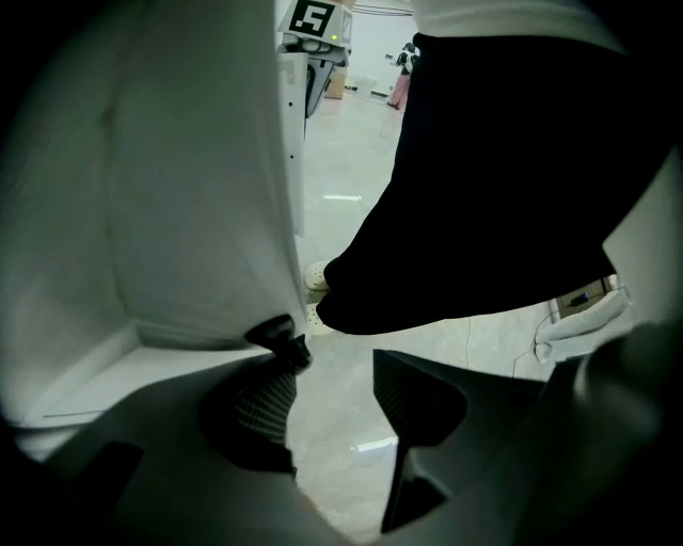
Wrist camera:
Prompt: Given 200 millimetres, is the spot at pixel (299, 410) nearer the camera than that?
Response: no

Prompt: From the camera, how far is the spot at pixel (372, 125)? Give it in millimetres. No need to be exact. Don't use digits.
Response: one thousand five hundred twenty-seven millimetres

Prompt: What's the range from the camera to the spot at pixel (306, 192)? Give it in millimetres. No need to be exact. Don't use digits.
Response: nine hundred seven millimetres

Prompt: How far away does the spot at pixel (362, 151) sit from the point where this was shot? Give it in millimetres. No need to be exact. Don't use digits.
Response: one thousand one hundred ninety-eight millimetres

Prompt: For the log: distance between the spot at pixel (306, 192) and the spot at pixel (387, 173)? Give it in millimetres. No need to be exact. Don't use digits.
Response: six hundred eighty-six millimetres

